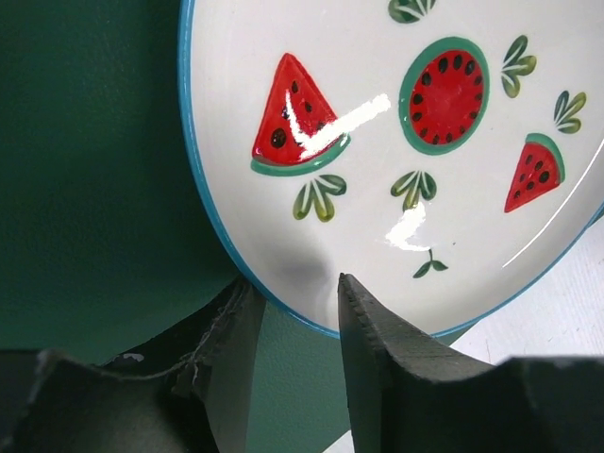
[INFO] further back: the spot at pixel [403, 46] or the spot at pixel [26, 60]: The spot at pixel [403, 46]
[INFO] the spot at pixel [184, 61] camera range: 107mm
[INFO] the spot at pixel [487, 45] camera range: 153mm
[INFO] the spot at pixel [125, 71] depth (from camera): 122mm
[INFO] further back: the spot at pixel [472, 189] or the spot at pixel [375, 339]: The spot at pixel [472, 189]
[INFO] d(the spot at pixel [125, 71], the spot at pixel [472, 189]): 142mm
